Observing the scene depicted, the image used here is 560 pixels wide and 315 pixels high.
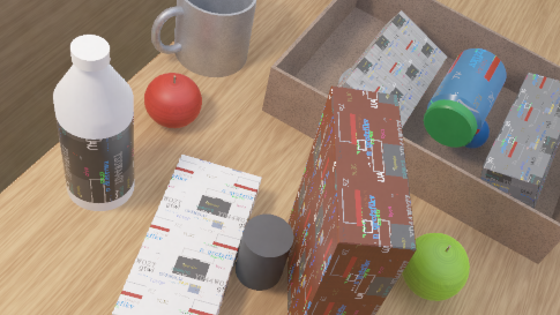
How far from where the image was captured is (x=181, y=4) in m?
0.80

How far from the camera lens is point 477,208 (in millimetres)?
755

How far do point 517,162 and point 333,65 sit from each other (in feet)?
0.93

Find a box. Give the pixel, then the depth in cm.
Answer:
(348, 224), 49.1 cm

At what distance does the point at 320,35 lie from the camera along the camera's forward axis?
89.0 centimetres

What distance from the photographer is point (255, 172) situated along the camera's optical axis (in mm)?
781

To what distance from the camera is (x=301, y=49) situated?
2.766ft

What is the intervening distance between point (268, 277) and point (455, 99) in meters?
0.30

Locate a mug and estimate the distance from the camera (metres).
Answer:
[207,31], 0.801 metres

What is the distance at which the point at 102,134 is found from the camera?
62.4 centimetres

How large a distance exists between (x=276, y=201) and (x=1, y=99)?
0.56m

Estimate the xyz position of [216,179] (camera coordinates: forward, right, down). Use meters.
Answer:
(0.722, -0.066, 0.023)

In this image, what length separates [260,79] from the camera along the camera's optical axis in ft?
2.86

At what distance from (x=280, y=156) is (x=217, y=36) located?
15.7cm

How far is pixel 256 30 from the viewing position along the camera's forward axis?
0.93 m

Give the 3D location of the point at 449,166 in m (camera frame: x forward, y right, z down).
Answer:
(0.736, 0.188, 0.010)
